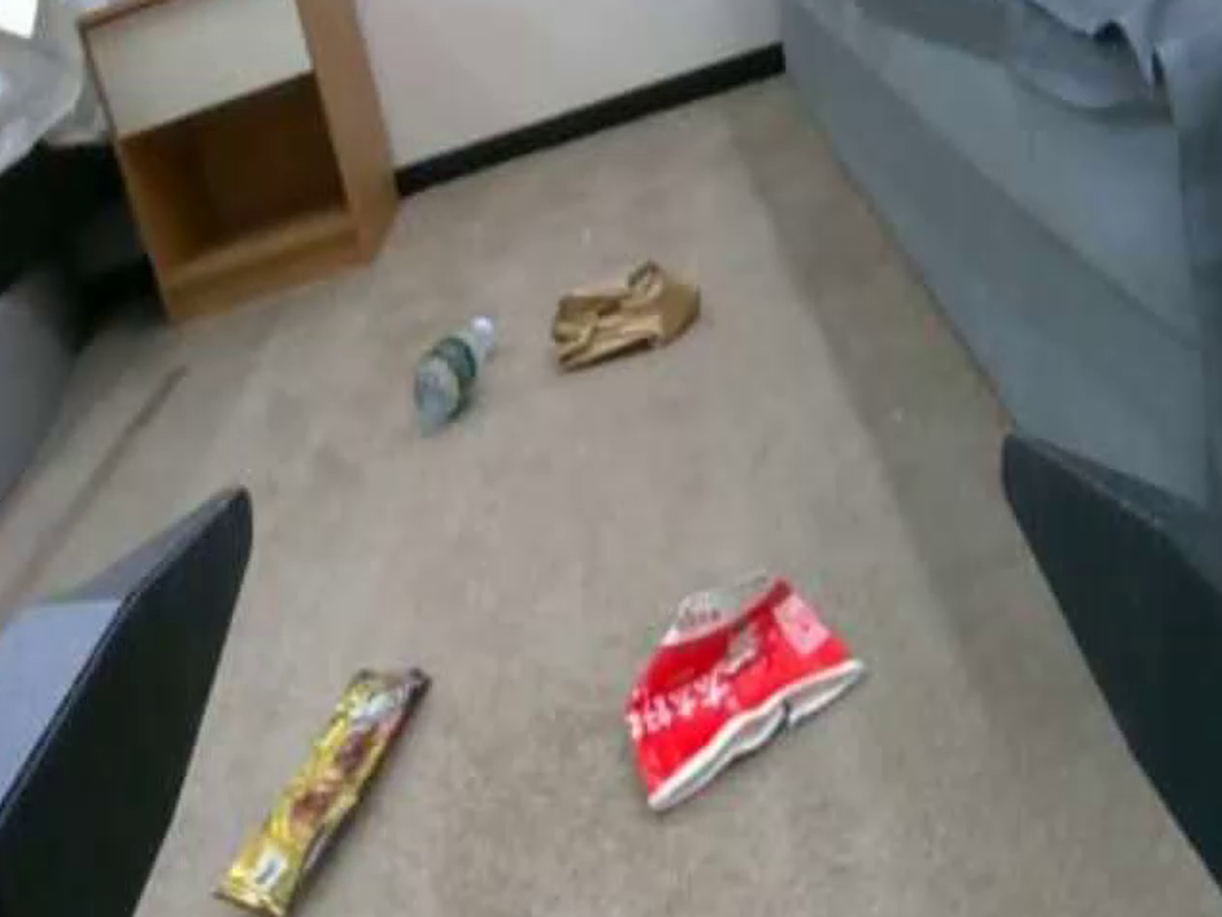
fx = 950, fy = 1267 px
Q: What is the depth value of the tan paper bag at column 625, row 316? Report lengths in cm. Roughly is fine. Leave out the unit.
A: 113
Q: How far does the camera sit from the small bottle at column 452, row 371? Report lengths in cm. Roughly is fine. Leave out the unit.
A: 111
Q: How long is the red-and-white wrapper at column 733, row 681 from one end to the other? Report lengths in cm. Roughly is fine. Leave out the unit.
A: 15
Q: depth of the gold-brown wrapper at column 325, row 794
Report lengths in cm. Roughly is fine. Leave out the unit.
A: 69
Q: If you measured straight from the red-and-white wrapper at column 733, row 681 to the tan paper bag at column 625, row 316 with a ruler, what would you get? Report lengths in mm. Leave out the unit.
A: 526
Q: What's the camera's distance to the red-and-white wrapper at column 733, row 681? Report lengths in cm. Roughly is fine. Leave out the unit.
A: 65
